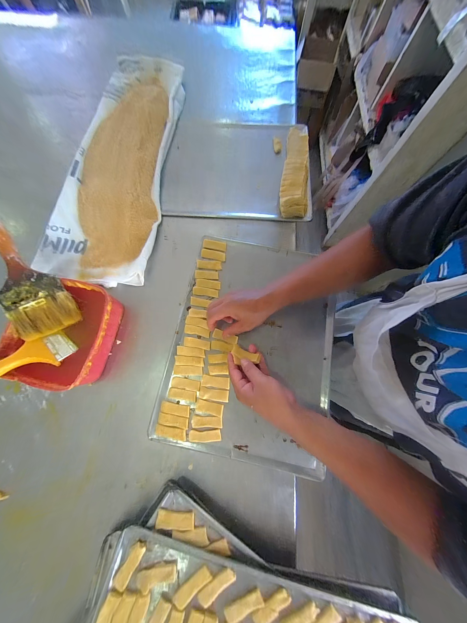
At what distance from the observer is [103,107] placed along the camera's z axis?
0.639m

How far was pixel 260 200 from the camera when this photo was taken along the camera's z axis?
533 mm

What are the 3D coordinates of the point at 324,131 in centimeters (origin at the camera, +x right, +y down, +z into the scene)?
(66.4, -131.4, 145.4)

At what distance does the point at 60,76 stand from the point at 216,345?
119.4 cm

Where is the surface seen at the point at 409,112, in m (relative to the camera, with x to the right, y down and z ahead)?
(0.708, -0.796, 0.799)

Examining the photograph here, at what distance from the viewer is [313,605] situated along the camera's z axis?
11.46 inches

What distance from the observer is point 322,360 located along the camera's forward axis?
0.411m

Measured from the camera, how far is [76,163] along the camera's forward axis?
21.37 inches

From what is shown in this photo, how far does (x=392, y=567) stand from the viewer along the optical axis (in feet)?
1.106

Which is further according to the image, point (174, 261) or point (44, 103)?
point (44, 103)

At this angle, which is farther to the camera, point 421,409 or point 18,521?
point 18,521

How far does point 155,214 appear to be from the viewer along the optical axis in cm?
50.2

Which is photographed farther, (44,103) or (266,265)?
(44,103)

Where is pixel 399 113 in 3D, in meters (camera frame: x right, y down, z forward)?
(0.683, -0.814, 0.818)

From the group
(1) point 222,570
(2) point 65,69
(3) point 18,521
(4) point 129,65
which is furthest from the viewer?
(2) point 65,69

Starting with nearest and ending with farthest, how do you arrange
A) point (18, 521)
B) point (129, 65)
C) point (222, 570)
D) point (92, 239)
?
point (222, 570) → point (18, 521) → point (92, 239) → point (129, 65)

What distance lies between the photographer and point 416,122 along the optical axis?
691 mm

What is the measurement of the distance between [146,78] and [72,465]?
1.092 metres

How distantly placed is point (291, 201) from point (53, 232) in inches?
22.60

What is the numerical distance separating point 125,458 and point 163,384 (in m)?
0.141

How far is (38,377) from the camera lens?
349 millimetres

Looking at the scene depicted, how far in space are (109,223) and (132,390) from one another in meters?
0.388

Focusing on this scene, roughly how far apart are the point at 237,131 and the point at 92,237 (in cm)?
51.1
